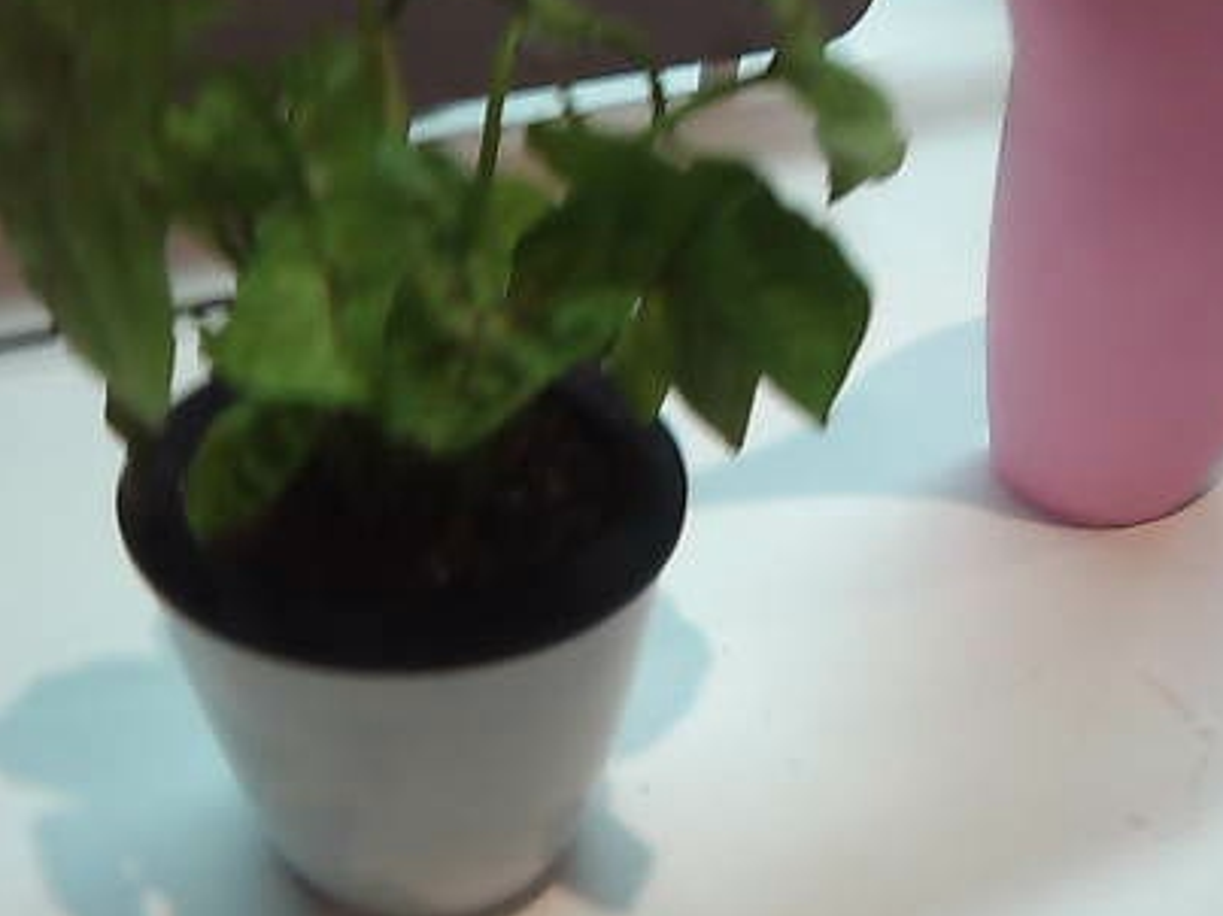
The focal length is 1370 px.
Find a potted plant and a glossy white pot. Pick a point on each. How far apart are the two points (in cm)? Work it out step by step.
Potted plant: pixel (402, 526), depth ≈ 32.3 cm
Glossy white pot: pixel (417, 747), depth ≈ 30.2 cm
Gap across the image ≈ 5.0 cm
Depth gap = 32.3 − 30.2 = 2.1 cm
Total distance = √(gap across the image² + depth gap²) = √(5.0² + 2.1²) = 5.4 cm
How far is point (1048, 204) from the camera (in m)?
0.442
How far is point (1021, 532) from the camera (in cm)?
52.1
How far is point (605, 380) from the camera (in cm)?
35.3
